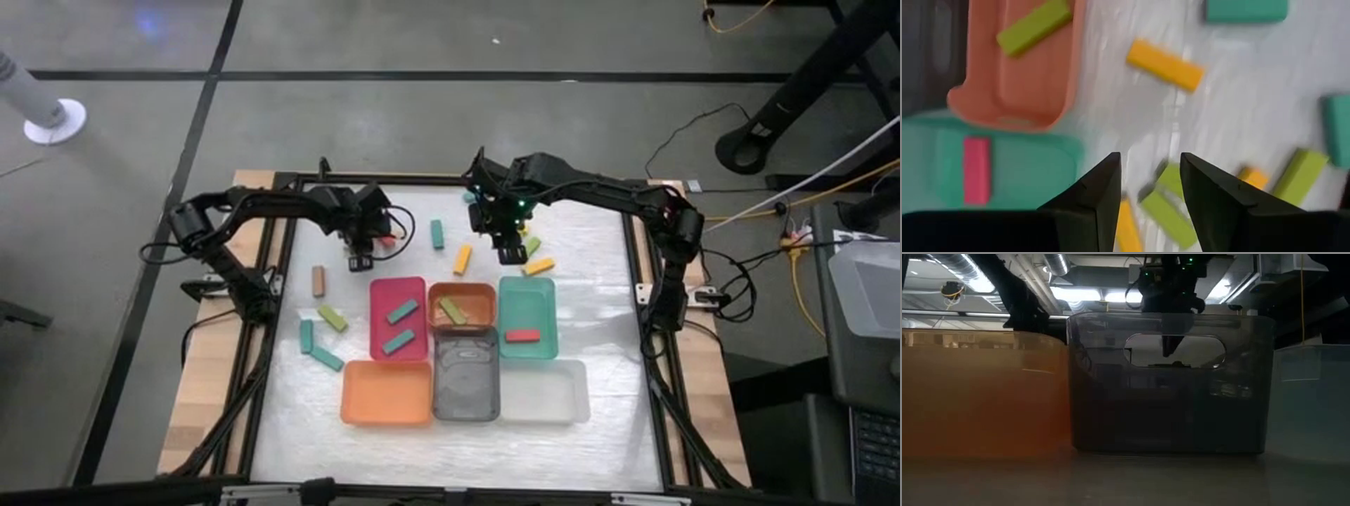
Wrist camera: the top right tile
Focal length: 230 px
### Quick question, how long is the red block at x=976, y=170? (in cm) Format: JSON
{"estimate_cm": 7.7}

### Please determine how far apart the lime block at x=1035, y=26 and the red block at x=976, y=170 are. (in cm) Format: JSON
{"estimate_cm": 16.7}

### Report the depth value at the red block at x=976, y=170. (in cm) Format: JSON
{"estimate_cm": 24.7}

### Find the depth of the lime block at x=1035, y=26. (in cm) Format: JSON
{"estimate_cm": 22.4}

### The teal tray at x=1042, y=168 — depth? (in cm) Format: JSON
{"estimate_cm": 26.2}

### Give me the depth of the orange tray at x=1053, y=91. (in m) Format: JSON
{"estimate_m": 0.249}

